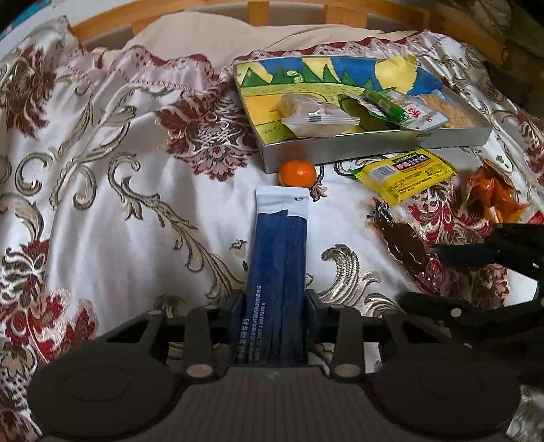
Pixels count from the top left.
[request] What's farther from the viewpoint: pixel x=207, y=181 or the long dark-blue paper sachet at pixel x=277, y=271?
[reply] pixel x=207, y=181
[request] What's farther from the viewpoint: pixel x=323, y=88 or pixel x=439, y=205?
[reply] pixel x=323, y=88
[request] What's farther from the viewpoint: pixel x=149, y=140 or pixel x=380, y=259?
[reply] pixel x=149, y=140
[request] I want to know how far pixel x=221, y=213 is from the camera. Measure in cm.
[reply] 20
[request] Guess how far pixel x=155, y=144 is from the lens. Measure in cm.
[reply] 21
